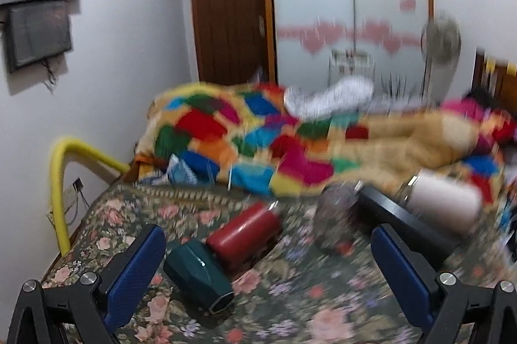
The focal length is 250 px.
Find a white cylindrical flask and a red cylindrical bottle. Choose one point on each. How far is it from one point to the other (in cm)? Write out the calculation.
White cylindrical flask: at (442, 201), depth ≈ 32.2 cm
Red cylindrical bottle: at (244, 235), depth ≈ 34.6 cm
Gap in the image plane ≈ 31.8 cm
Depth gap = 34.6 − 32.2 = 2.4 cm
Distance = √(gap in the image plane² + depth gap²) = √(31.8² + 2.4²) = 31.9 cm
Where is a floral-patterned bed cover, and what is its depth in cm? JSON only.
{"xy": [287, 331], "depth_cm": 25.2}
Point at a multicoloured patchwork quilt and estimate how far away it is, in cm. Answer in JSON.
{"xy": [260, 135], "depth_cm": 89.8}
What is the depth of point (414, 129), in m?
0.71
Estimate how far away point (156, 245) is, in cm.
10.0
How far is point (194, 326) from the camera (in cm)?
25.9
